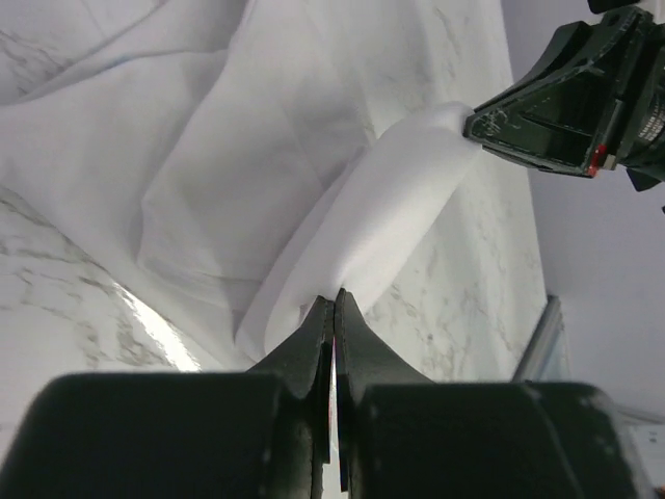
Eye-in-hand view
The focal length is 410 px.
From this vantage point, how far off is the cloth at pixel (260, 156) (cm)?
26.6 centimeters

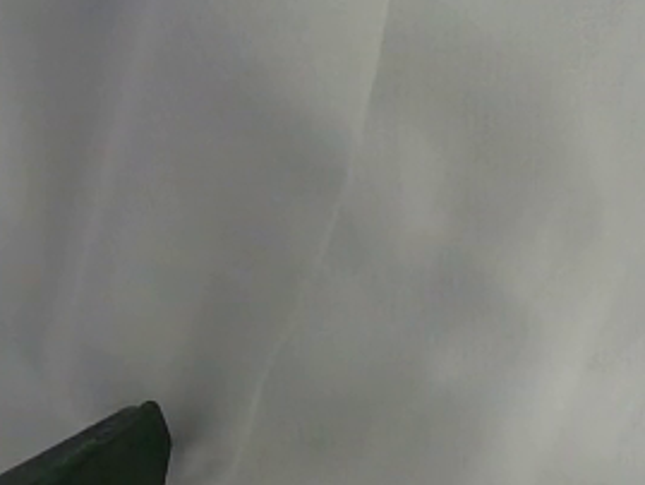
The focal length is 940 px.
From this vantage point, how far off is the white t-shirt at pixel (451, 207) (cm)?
16.9 centimeters

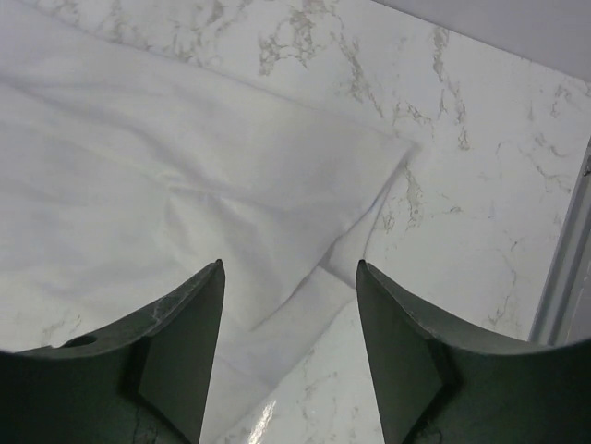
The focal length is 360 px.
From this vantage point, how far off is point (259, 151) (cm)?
39.3 centimeters

